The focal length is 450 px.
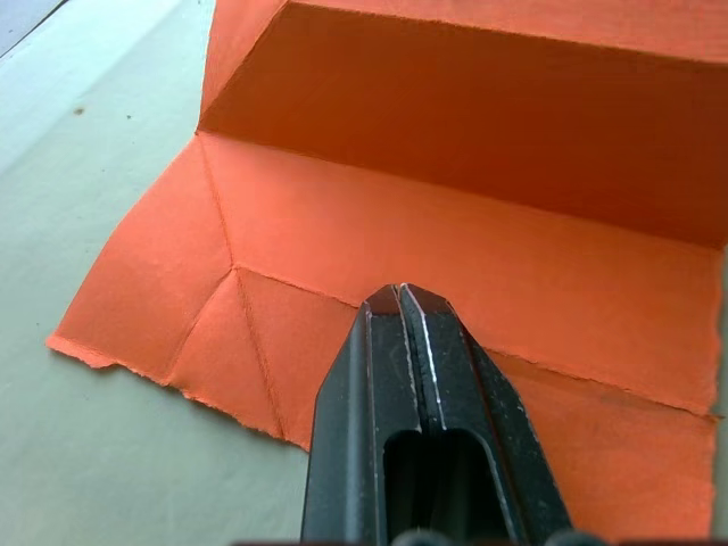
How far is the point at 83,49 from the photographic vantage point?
0.172m

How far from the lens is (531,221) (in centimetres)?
10.9

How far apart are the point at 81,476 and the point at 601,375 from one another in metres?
0.110

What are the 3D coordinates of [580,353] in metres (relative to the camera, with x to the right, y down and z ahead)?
(0.045, 0.017, 0.092)

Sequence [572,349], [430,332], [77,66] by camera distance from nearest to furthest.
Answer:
[430,332] < [572,349] < [77,66]

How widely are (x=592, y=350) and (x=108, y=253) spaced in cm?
11.6

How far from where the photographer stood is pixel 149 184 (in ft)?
0.422

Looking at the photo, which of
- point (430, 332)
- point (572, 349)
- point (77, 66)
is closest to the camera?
point (430, 332)

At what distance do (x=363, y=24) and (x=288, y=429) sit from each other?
0.087 meters

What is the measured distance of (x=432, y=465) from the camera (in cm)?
5.9

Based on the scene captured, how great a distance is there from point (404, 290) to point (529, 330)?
1.17 inches

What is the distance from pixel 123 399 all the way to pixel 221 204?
0.174ft

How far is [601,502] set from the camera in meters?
0.080

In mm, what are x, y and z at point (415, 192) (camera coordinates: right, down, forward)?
(13, -20, 117)

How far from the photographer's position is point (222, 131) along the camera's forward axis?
0.434 feet

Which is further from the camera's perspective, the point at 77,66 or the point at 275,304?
the point at 77,66

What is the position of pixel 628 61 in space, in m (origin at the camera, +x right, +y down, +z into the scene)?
(0.048, -0.038, 0.081)

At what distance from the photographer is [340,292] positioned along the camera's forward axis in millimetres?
103

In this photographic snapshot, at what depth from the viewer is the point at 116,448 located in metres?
0.096

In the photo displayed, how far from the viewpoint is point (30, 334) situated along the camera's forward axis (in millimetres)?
111

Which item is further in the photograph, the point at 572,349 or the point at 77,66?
the point at 77,66

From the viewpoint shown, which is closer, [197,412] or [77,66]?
[197,412]

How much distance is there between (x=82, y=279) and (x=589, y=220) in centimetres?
12.7
